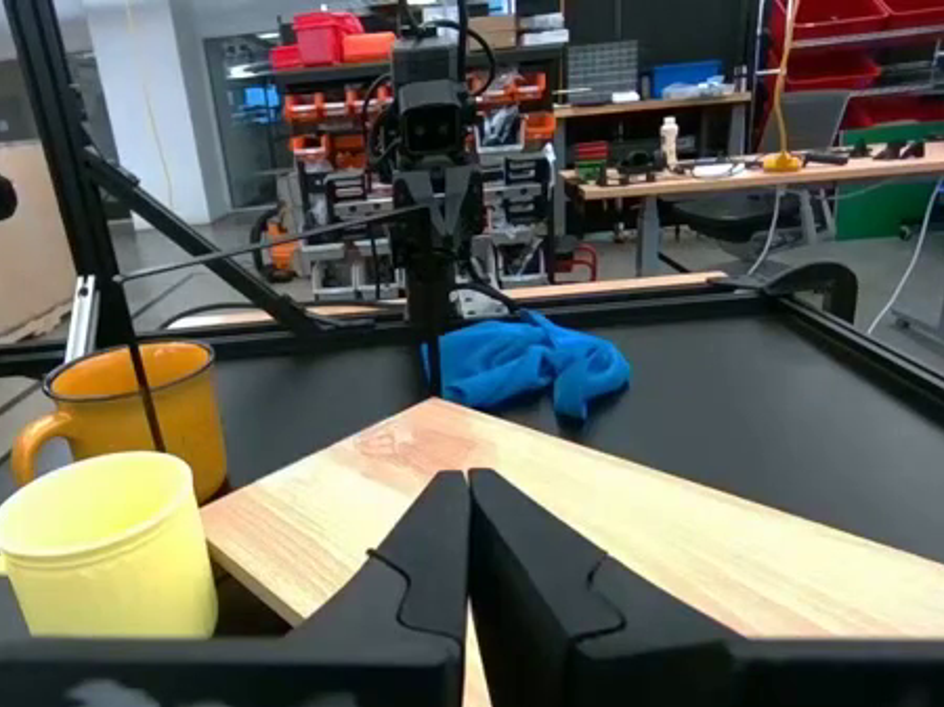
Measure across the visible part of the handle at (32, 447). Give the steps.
Physical span: about 4.4 cm
Endpoints: (13, 476), (56, 411)
Apparent span = sqrt((56 - 13)^2 + (476 - 411)^2) = 78 px
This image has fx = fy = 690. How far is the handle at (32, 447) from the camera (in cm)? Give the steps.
Depth = focal length * physical span / apparent span = 690 * 4.4 / 78 = 38.9 cm
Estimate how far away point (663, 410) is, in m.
0.519
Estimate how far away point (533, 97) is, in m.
1.982
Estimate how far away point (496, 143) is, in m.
2.031
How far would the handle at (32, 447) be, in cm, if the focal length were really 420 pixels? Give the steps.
Depth = focal length * physical span / apparent span = 420 * 4.4 / 78 = 23.7 cm
